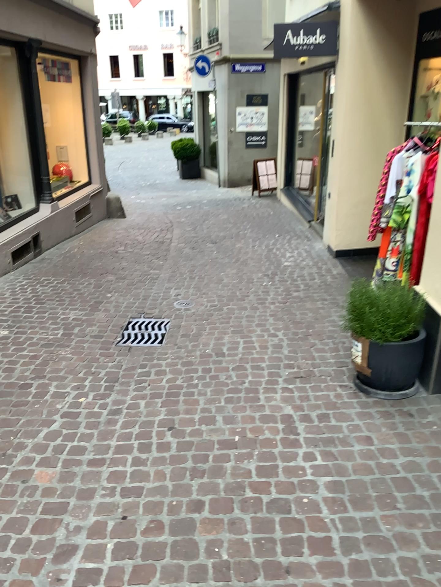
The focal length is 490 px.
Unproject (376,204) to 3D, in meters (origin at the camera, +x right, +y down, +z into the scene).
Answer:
(1.12, -0.59, 3.48)

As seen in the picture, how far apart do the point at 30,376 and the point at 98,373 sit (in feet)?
1.49

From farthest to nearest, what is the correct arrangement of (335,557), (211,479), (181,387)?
(181,387)
(211,479)
(335,557)

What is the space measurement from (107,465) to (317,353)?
180 centimetres

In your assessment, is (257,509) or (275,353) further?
(275,353)

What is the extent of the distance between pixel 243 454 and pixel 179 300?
2538 mm

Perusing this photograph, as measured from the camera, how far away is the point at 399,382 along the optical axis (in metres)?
2.90

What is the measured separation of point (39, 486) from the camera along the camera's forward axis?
226 centimetres

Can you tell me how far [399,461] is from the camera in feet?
7.79

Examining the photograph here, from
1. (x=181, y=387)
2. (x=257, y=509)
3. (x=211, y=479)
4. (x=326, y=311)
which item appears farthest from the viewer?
(x=326, y=311)

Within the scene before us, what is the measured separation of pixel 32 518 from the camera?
2076 millimetres

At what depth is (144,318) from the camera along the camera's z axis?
440 centimetres

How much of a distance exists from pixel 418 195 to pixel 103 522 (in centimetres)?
272

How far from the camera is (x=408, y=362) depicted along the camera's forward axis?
9.39 ft

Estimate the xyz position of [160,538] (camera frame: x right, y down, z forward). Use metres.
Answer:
(-0.24, 1.01, 1.95)

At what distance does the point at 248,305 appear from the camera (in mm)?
4680

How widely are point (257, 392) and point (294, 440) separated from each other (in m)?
0.57

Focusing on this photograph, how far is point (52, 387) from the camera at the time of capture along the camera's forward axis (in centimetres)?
316

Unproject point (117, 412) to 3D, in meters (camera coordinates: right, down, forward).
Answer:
(-0.61, 0.75, 2.89)

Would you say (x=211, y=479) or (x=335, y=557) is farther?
(x=211, y=479)

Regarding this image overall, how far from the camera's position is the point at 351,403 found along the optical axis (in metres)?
2.89

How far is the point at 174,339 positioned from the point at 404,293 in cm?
183
